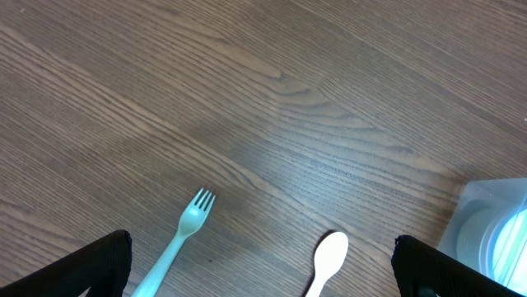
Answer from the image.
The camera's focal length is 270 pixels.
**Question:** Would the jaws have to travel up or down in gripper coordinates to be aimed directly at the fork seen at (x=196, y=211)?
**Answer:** down

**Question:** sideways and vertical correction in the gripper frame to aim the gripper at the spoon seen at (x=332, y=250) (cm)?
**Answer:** right: 7.8cm, down: 16.6cm

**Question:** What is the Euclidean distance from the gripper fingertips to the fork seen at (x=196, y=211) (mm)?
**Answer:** about 219mm

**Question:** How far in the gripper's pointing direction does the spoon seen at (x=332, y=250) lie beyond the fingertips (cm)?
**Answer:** about 15.3cm

